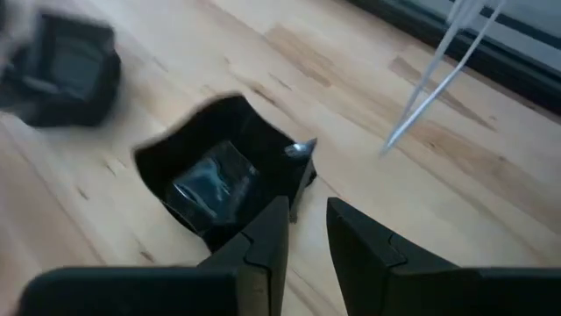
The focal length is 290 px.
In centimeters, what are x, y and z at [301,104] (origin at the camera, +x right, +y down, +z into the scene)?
(1.9, -4.8, 25.3)

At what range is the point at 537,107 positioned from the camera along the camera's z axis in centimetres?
23.8

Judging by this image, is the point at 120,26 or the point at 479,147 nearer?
the point at 479,147

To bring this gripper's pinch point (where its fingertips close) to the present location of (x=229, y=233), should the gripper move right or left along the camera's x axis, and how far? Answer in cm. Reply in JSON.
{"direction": "left", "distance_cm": 3.4}

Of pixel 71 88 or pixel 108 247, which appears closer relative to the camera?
pixel 108 247

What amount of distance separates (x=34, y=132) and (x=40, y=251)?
108 mm

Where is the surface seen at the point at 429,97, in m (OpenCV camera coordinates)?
(0.132, -0.054, 0.250)

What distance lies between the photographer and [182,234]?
0.21m

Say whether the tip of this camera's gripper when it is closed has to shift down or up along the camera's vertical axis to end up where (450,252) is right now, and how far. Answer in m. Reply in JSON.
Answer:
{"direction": "down", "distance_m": 0.047}

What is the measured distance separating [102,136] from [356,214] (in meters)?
0.24

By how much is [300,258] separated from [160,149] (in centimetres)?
11.9

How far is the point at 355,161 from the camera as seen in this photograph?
0.23m

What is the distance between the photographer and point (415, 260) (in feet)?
0.20

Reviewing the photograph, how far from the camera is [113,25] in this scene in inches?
11.93

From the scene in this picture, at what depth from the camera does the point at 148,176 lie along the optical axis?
6.77 inches

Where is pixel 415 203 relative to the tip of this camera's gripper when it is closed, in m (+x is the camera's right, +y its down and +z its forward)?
(0.092, 0.015, 0.106)

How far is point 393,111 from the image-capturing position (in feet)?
0.81

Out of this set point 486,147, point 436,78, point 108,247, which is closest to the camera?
point 108,247

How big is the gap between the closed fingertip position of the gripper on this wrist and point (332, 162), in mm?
125

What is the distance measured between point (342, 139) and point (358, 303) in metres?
0.17

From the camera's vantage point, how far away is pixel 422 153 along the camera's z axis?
23.1 cm

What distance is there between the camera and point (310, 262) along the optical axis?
0.20 metres

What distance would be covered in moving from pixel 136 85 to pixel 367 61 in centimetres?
21.9

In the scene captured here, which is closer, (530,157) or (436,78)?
(530,157)

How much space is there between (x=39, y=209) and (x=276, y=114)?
0.659 feet

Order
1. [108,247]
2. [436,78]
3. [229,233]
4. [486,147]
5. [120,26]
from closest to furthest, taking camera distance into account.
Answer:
[229,233], [108,247], [486,147], [436,78], [120,26]

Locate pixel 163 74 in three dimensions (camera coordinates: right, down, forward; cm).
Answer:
(-11.1, -8.1, 27.1)
